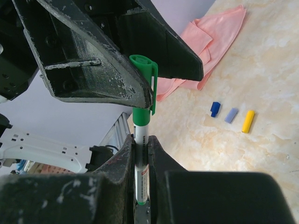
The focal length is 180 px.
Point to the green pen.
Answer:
(141, 175)

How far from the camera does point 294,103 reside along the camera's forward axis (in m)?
0.29

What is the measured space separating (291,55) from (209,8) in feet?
1.22

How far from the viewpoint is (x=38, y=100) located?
26.76 inches

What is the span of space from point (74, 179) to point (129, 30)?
0.427 ft

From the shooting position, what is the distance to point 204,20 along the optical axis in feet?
1.91

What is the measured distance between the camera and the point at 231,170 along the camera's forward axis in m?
0.32

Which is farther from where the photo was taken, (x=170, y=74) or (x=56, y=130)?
(x=56, y=130)

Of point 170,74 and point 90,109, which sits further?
point 90,109

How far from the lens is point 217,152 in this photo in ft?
1.18

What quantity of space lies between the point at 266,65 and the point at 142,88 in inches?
14.24

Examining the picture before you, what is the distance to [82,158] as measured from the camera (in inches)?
18.09

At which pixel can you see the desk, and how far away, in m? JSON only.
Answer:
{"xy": [266, 70], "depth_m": 0.348}

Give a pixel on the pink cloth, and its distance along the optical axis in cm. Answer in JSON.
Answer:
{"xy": [215, 33], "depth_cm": 51.7}

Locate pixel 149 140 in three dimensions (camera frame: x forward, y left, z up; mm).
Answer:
(127, 0, -19)

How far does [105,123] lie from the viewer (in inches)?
32.09

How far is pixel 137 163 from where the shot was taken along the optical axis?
8.9 centimetres

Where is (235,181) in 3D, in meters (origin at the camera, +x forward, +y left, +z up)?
(0.033, -0.016, -0.012)

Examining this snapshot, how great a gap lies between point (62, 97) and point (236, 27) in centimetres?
47.6

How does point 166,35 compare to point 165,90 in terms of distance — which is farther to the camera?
point 165,90
